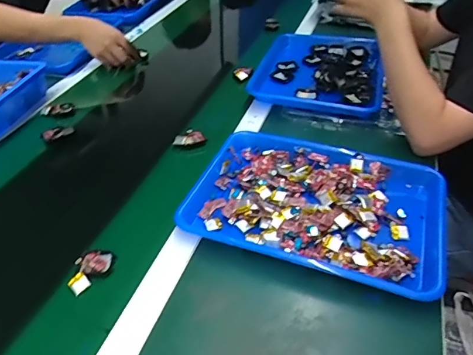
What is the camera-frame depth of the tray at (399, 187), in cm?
59.3
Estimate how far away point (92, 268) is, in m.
0.531
